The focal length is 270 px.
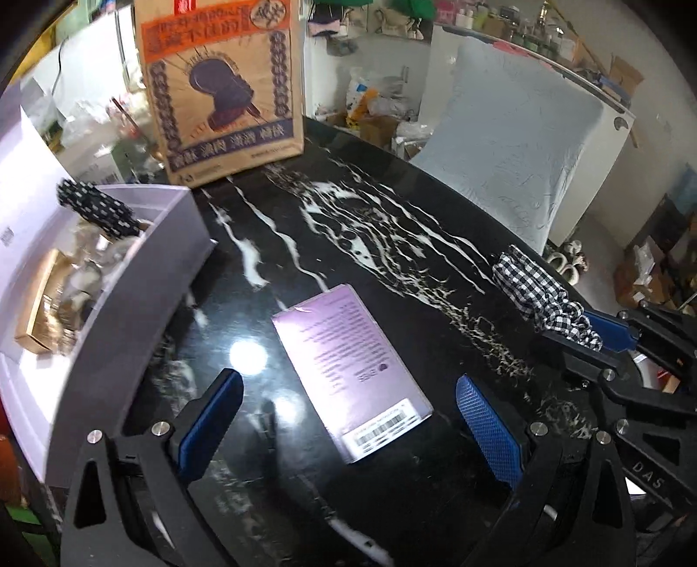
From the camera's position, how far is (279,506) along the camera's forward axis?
0.10m

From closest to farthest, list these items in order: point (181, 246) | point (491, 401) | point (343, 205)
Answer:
point (491, 401) < point (181, 246) < point (343, 205)

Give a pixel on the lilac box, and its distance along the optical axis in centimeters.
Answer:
(144,271), 12.9 centimeters

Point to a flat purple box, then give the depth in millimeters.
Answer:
[349,371], 132 millimeters

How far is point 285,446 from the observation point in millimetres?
124

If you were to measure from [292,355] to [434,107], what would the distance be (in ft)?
5.57

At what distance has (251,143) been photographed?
0.23m

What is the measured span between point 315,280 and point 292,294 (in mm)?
19

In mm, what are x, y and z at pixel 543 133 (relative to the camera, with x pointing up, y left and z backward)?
(403, -491, -439)

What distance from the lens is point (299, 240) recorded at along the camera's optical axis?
202 mm

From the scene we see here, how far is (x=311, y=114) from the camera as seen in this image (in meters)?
1.70

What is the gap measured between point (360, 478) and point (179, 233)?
0.19 meters

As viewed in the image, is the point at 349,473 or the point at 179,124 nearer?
the point at 349,473

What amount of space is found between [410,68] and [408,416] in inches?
88.05

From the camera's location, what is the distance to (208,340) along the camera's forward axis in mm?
154

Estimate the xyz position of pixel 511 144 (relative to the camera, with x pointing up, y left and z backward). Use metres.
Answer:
(0.386, -0.420, -0.510)

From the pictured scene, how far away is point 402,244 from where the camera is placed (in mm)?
203

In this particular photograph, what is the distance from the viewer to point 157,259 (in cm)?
13.8

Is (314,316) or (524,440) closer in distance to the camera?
(524,440)
